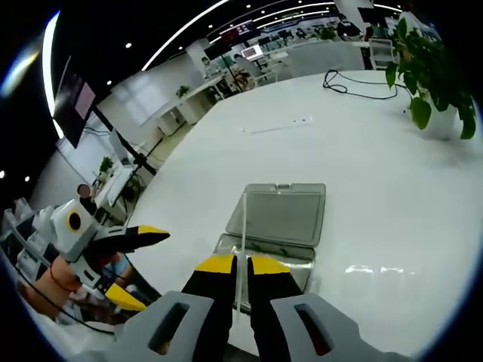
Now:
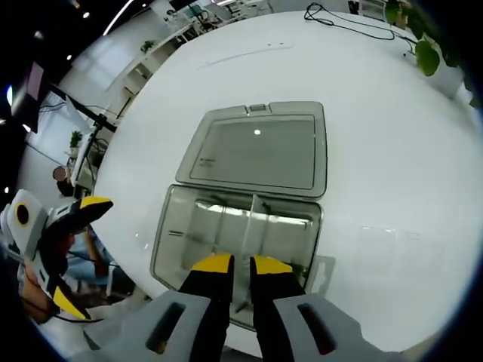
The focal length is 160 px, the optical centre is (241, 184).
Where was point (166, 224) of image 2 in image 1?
hidden
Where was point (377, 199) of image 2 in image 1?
[359, 246]
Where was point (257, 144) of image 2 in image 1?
[282, 212]
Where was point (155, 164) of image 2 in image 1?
[201, 214]
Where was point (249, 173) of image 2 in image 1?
[275, 230]
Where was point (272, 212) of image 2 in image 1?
[286, 255]
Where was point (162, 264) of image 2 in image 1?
hidden
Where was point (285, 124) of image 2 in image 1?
[300, 198]
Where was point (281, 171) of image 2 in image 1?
[295, 230]
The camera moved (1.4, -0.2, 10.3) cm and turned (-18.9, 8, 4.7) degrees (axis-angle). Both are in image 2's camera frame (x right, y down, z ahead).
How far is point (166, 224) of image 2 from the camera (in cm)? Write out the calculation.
In image 1: hidden, so can't triangulate
Depth by eye ≈ 16.6 cm
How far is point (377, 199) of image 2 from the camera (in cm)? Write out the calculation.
In image 1: (359, 246)
Lens distortion: too large to triangulate
Depth by eye ≈ 12.2 cm
